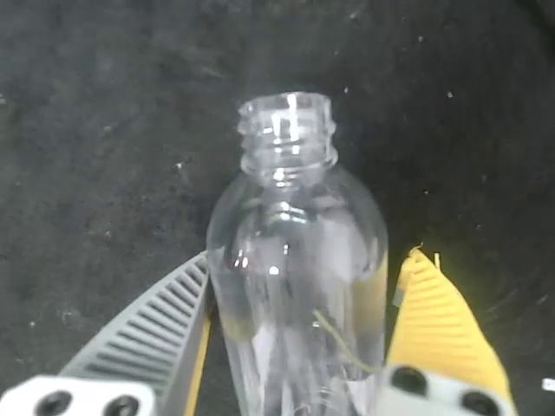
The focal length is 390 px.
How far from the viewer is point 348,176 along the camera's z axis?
105 mm

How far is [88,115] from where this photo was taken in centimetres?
10.1

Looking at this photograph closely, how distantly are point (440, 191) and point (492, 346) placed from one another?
0.066m

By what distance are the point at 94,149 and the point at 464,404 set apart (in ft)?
0.334

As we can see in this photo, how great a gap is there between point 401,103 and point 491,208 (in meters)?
0.043

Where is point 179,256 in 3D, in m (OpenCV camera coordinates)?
(-0.027, 0.016, 0.120)

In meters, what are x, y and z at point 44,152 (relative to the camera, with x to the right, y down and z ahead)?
(-0.059, -0.014, 0.105)

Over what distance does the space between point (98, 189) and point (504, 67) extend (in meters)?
0.110

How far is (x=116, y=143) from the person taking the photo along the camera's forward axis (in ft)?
0.342

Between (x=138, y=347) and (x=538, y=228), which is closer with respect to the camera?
(x=138, y=347)

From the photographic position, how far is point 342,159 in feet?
0.338

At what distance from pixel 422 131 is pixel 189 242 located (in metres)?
0.073

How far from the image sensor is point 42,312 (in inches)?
5.06

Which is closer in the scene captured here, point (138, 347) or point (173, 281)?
point (138, 347)

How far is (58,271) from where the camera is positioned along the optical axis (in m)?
0.122

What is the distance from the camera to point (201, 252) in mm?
119

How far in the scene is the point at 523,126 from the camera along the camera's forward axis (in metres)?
0.104

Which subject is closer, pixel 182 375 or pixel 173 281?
pixel 182 375

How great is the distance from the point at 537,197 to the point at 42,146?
0.452ft

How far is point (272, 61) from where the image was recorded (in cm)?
9.6

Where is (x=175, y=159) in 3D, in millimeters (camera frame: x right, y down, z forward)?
(-25, -12, 107)
